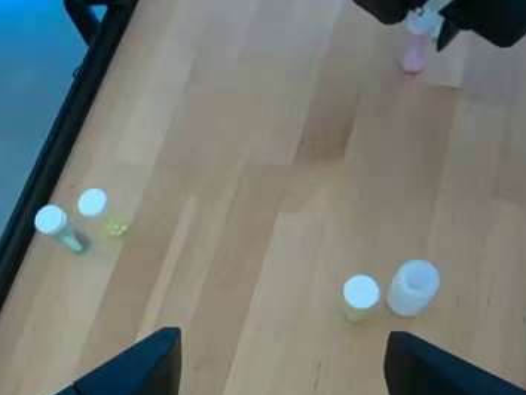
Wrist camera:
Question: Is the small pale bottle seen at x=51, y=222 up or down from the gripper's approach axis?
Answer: down

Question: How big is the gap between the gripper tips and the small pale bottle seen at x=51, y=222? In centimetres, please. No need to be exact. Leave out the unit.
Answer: 38

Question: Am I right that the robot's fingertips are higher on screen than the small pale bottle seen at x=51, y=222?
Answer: no

